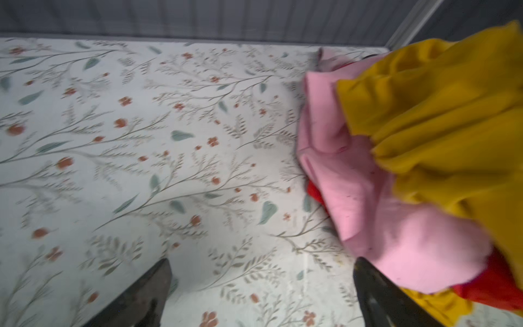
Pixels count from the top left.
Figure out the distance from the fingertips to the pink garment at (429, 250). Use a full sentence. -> The gap between the jaw tips and the pink garment at (429, 250) is about 7.0 inches.
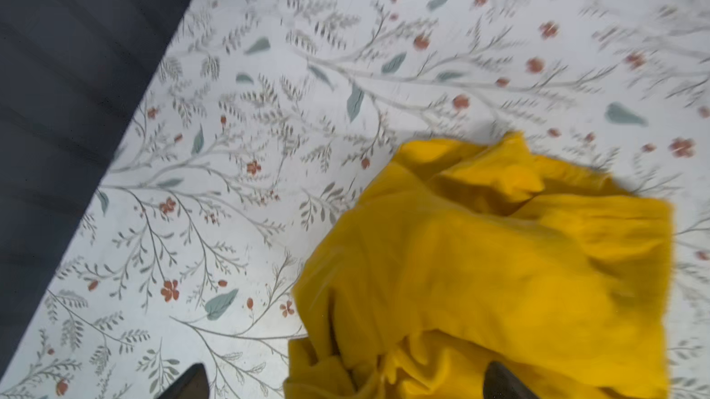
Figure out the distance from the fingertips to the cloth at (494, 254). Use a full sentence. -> The gap between the jaw tips and the cloth at (494, 254) is about 3.8 inches.
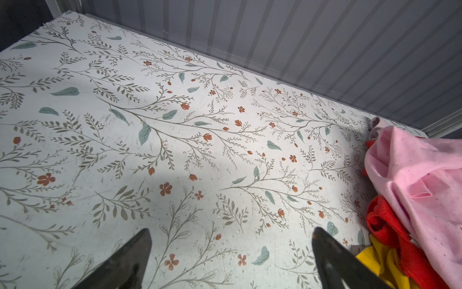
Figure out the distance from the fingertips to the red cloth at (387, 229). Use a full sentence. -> The gap between the jaw tips and the red cloth at (387, 229) is about 12.0 inches.
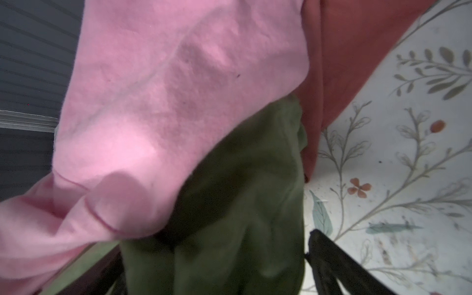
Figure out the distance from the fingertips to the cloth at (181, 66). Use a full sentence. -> The gap between the jaw tips and the cloth at (181, 66) is about 3.4 inches.
